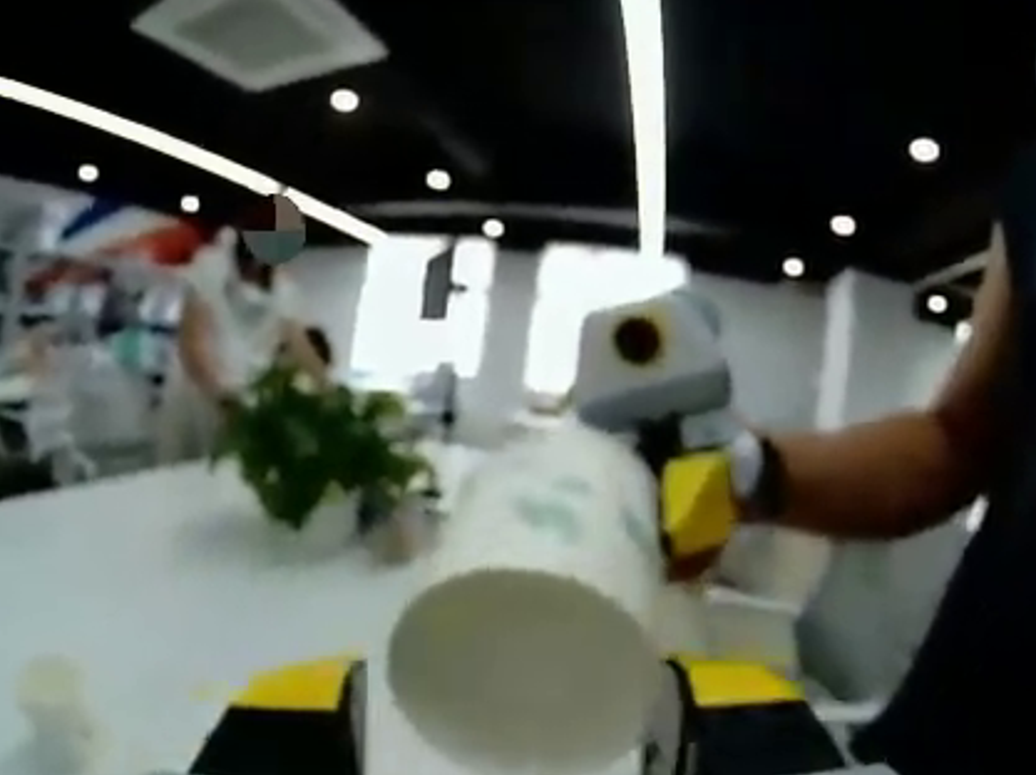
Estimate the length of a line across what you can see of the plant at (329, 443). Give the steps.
Real size: about 22.7 cm
Endpoints: (310, 517), (344, 387)
Apparent size = sqrt((344 - 310)^2 + (517 - 387)^2) = 134 px
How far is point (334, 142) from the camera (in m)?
3.926
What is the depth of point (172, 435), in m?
1.380
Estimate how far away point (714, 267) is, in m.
5.244
